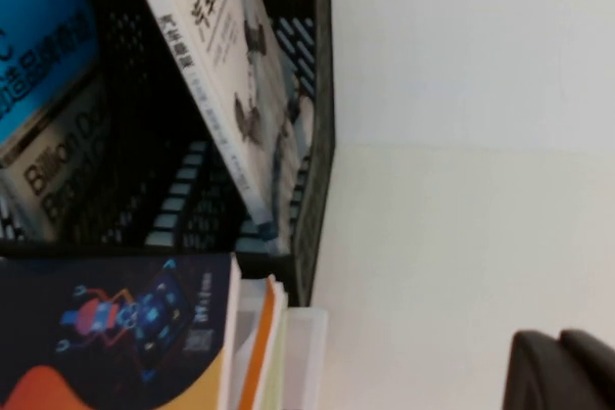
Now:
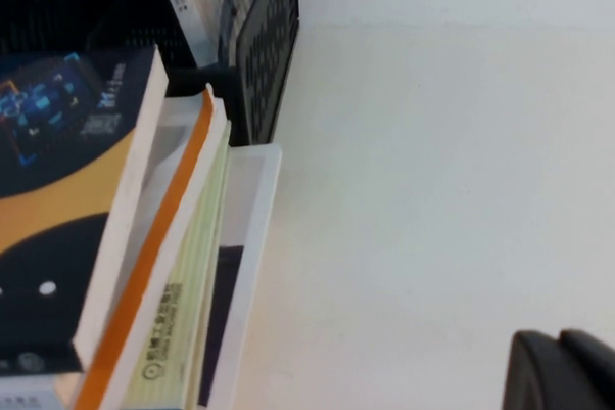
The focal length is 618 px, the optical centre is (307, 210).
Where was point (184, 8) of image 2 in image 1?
[247, 188]
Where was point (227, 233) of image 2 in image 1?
[287, 398]
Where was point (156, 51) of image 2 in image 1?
[232, 258]
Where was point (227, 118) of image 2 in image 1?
[283, 288]
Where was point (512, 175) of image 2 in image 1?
[517, 317]
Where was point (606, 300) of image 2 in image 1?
out of view
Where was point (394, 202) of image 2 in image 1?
[418, 343]
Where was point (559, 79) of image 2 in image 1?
[562, 211]
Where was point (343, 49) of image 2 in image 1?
[374, 173]
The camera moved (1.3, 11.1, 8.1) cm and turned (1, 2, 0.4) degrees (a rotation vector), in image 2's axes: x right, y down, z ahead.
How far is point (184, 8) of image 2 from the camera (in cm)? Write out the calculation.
Match in image 1: (247, 188)
Lens distortion: small
Without the rotation = (247, 188) rotated by (-1, -2, -0.4) degrees = (225, 199)
Parallax in y = 199 - 8 = 191 px
Pixels from centre = 199 - 210 = -11 px
Depth = (focal length * move down - pixels from centre * move ahead) / parallax = (618 * 11.1 - (-11) * 8.1) / 191 = (6859.8 - (-89.1)) / 191 = 6948.9 / 191 = 36.4 cm
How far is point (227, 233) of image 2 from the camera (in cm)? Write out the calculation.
Match in image 1: (287, 398)
Lens distortion: small
Without the rotation = (287, 398) rotated by (-1, -2, -0.4) degrees = (267, 410)
Parallax in y = 410 - 233 = 177 px
Pixels from centre = 410 - 210 = 200 px
Depth = (focal length * move down - pixels from centre * move ahead) / parallax = (618 * 11.1 - 200 * 8.1) / 177 = (6859.8 - 1620) / 177 = 5239.8 / 177 = 29.6 cm
